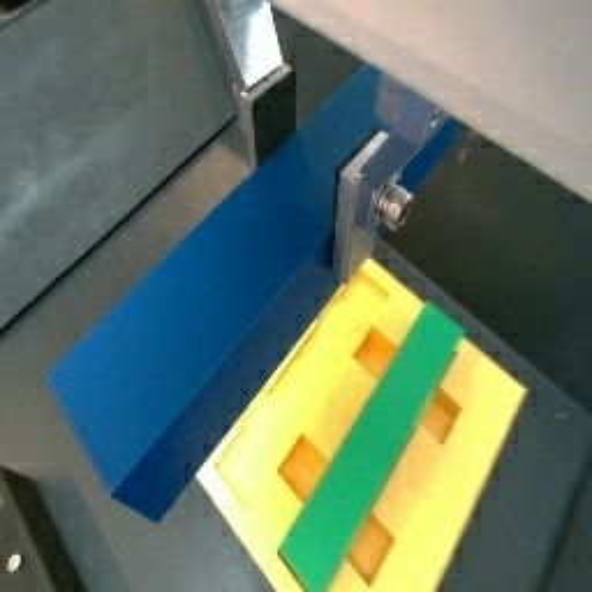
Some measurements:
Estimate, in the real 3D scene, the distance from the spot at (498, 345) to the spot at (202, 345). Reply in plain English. The Euclidean distance from the spot at (498, 345) to the spot at (202, 345) measures 14.6 inches.
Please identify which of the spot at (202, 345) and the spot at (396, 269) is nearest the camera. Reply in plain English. Between the spot at (202, 345) and the spot at (396, 269), the lens is nearest to the spot at (202, 345).
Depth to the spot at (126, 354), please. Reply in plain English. Along the camera's viewing axis, the spot at (126, 354) is 4.7 inches out.
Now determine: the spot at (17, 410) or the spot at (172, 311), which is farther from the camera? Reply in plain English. Between the spot at (17, 410) and the spot at (172, 311), the object deeper in the scene is the spot at (17, 410).
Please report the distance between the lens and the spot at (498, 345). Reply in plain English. The distance from the camera to the spot at (498, 345) is 15.2 inches.
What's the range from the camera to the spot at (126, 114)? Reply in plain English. The camera sees the spot at (126, 114) at a depth of 18.8 inches.
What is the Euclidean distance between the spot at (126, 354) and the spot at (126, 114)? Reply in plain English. The distance separating the spot at (126, 354) and the spot at (126, 114) is roughly 17.3 inches.
